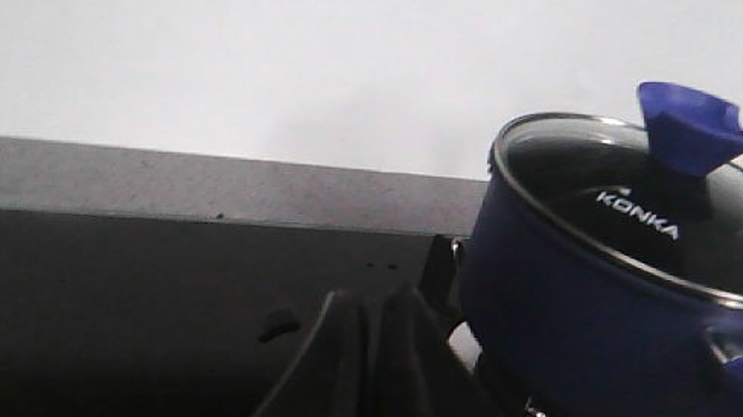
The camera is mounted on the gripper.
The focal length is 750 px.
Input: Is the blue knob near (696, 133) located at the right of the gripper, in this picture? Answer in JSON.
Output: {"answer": true}
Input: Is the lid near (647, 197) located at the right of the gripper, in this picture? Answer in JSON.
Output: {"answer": true}
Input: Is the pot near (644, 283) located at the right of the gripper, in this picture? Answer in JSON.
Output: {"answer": true}
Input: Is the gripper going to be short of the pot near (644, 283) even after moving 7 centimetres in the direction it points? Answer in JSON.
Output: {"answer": true}
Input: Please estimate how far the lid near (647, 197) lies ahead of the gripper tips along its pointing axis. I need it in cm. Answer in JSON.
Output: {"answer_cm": 19.8}
